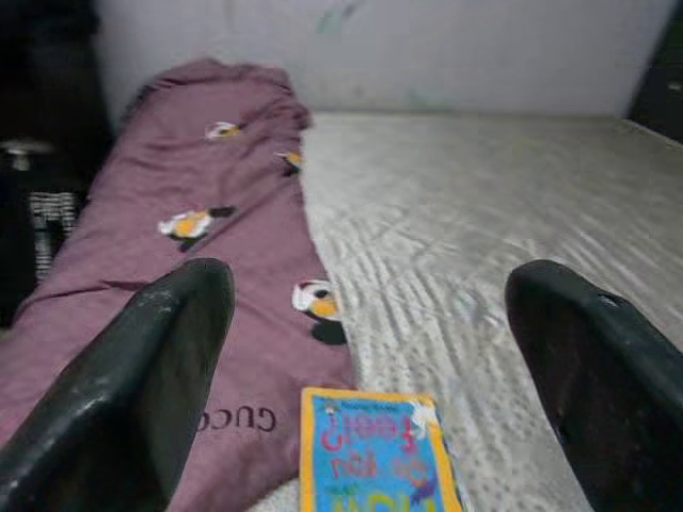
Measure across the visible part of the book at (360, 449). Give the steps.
Real size ~ 16.1 cm
Edge pixels: (300, 449), (446, 449)
Size in pixels = 446 - 300 = 146 px
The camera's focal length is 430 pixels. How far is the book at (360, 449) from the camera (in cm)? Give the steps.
Depth = focal length * real size / size in pixels = 430 * 16.1 / 146 = 47.4 cm
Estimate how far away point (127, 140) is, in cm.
101.9
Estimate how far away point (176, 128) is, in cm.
106.7
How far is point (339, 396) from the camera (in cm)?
49.7
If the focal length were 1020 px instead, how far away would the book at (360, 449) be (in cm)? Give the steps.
Depth = focal length * real size / size in pixels = 1020 * 16.1 / 146 = 112.5 cm
